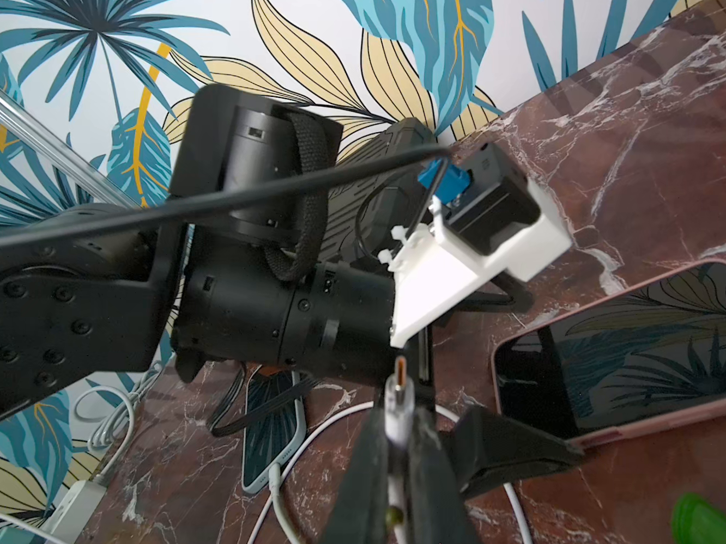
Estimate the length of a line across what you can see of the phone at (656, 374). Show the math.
Physical size ≈ 7.7 cm
Edge pixels: (635, 287), (670, 428)
Size in pixels = √((670 − 635)² + (428 − 287)²) = 145 px
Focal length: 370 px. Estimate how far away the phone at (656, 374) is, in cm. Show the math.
Distance = focal length × physical size ÷ size in pixels = 370 × 7.7 ÷ 145 = 19.6 cm
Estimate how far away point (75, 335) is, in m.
0.14
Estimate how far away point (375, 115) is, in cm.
59.6
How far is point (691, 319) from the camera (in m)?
0.20
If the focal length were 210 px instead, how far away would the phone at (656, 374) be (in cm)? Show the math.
Distance = focal length × physical size ÷ size in pixels = 210 × 7.7 ÷ 145 = 11.2 cm
